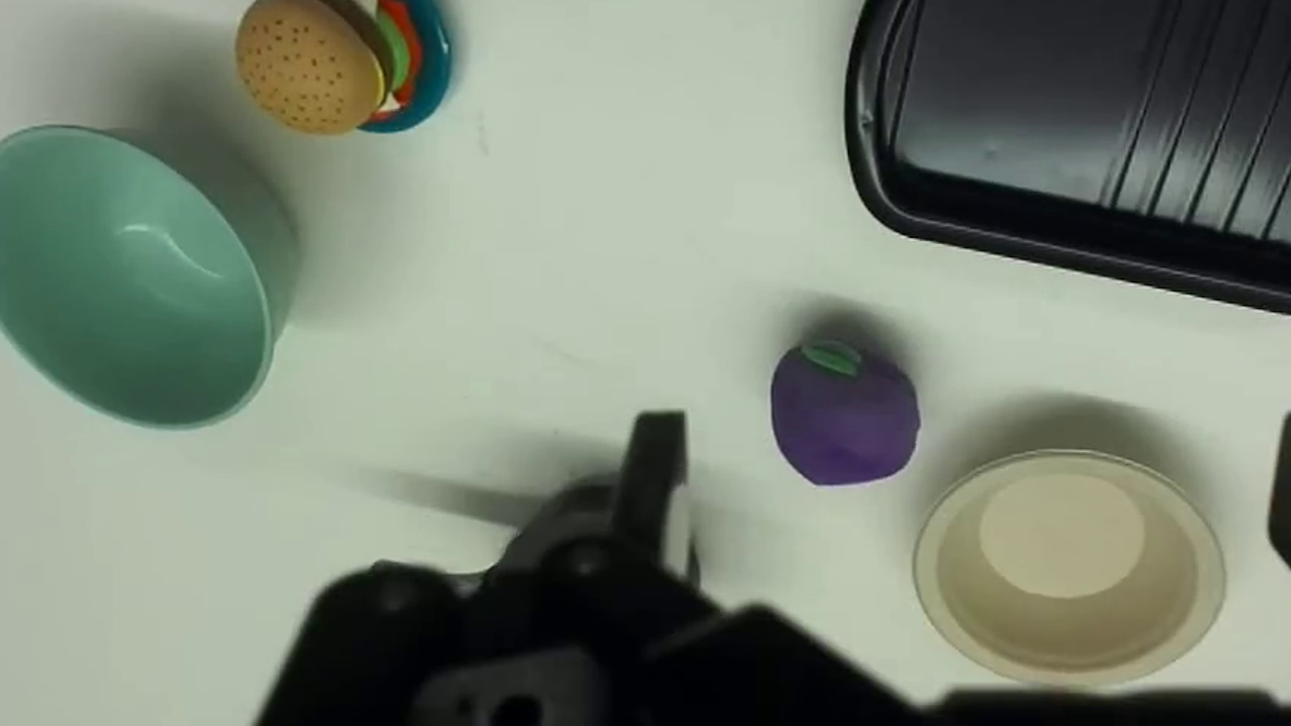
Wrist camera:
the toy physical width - 7.2 centimeters
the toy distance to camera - 52.6 centimeters
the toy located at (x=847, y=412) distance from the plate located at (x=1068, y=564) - 18.2 centimeters
